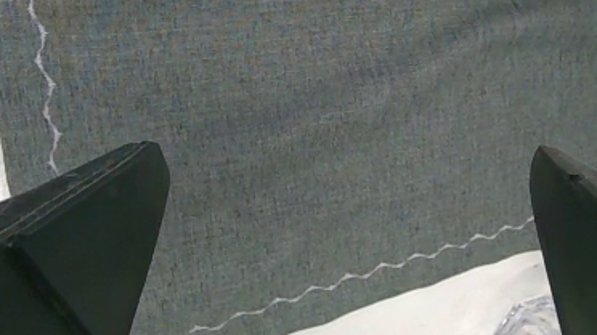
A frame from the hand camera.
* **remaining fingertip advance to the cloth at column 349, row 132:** 11.4 cm.
